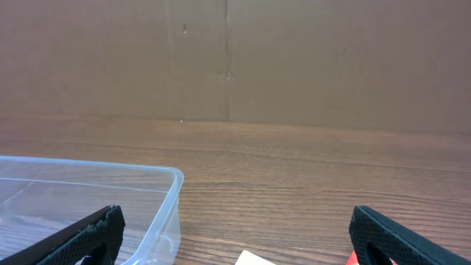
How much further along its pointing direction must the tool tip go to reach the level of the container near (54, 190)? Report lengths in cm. Roughly 20.3 centimetres
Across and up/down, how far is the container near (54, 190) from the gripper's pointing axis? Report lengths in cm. Left by 26.0 centimetres, down by 14.9 centimetres
